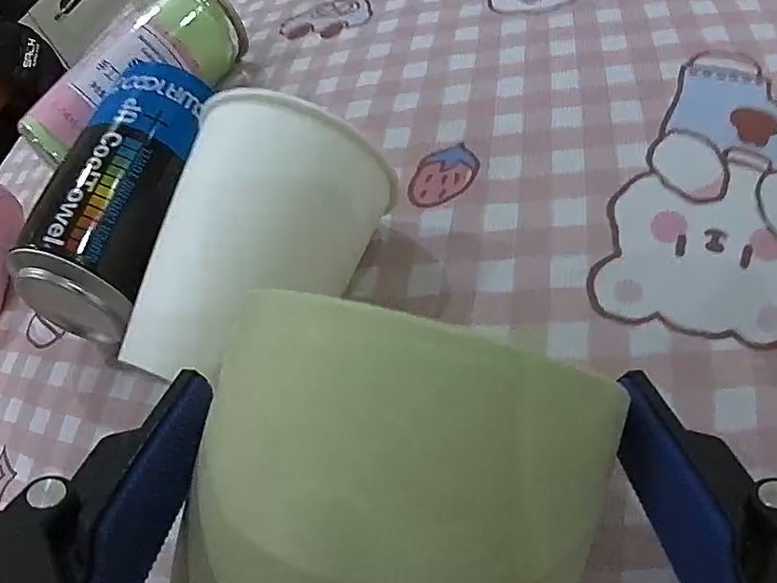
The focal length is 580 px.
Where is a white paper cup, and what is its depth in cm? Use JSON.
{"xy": [284, 191], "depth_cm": 15.8}
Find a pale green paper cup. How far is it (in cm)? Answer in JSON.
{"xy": [403, 481], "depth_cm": 7.6}
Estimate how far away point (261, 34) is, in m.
0.36
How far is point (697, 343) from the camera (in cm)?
14.9
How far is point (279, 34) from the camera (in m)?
0.35
